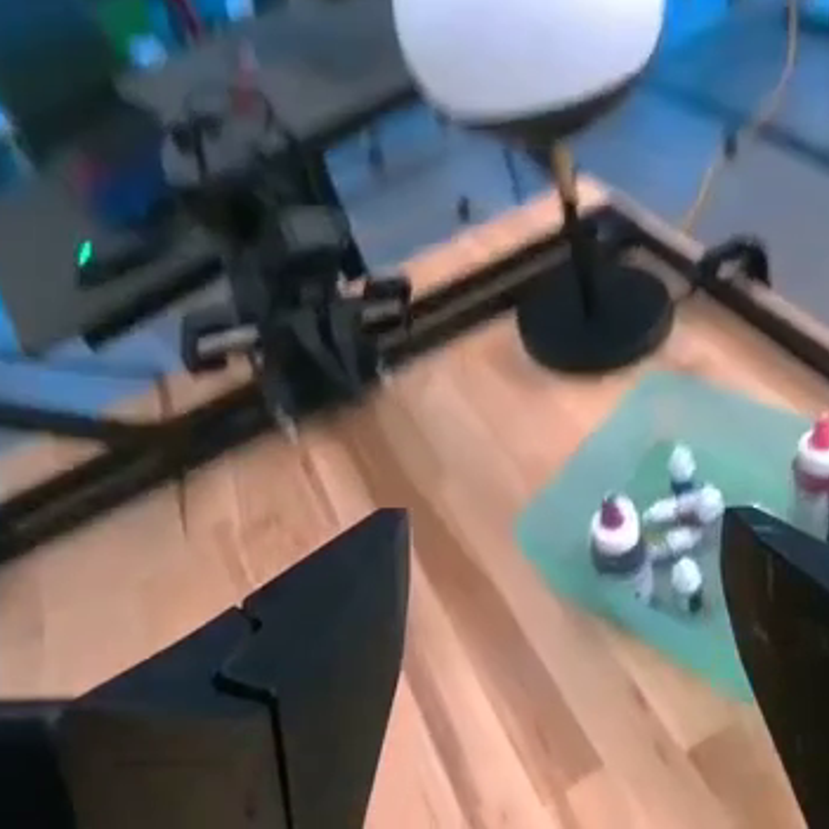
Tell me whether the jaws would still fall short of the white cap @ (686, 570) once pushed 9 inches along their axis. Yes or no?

yes

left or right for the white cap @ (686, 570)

right

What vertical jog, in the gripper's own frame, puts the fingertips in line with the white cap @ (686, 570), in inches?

9 down

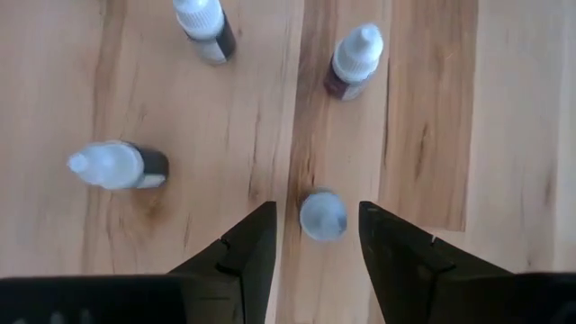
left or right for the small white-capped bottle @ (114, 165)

left

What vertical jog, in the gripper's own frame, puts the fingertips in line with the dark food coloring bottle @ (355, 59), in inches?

2 up

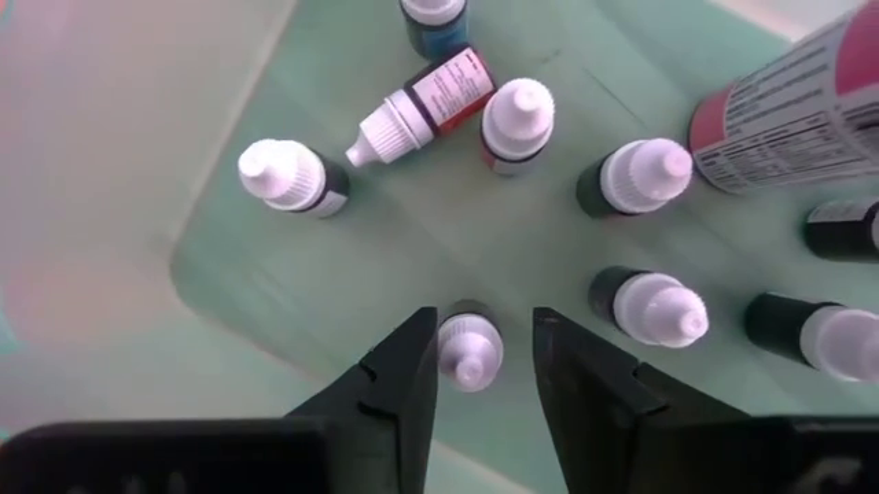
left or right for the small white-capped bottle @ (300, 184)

left

